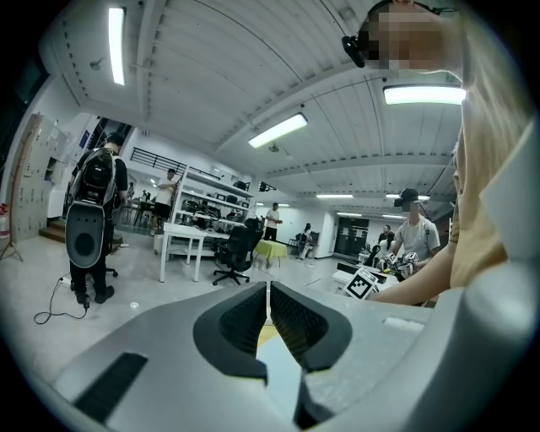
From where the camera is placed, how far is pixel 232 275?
6.580 ft

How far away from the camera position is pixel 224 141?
101.81 inches

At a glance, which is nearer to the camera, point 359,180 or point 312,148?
point 312,148

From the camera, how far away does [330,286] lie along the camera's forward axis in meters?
2.605

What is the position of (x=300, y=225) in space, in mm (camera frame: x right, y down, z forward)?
(1390, 358, 5516)

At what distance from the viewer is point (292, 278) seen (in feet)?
9.307

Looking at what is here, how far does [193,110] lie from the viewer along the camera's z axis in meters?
1.833

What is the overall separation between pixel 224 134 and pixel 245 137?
0.532m

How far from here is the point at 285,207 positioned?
5872mm

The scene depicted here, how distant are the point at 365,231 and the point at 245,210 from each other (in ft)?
17.865

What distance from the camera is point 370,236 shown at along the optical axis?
5077mm

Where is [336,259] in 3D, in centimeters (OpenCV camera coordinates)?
(344.6, 215.9, 595.7)

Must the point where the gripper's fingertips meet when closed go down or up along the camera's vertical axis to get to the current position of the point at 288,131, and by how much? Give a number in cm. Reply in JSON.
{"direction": "up", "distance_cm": 135.7}

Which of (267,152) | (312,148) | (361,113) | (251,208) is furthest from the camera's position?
(251,208)

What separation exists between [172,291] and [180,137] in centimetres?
342.8

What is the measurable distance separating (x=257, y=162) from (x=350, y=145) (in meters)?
2.546

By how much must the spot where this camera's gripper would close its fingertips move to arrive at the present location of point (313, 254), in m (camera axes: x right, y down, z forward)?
(1.926, 1.561, 5.193)

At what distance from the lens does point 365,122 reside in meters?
1.459

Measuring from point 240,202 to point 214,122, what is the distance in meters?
2.036

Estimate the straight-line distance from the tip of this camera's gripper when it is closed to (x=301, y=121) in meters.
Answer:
1.951

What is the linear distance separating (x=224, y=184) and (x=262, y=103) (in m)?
1.896

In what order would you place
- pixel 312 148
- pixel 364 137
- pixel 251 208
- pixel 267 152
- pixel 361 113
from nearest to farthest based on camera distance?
1. pixel 361 113
2. pixel 364 137
3. pixel 312 148
4. pixel 267 152
5. pixel 251 208

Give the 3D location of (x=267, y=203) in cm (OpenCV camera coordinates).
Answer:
(-6.3, -63.5, 578.1)

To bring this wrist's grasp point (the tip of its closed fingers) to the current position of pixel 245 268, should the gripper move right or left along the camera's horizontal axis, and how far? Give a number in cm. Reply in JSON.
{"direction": "left", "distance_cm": 39.3}

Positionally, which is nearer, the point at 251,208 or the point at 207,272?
the point at 207,272

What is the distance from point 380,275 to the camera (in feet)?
2.825

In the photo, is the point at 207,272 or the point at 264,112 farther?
the point at 207,272
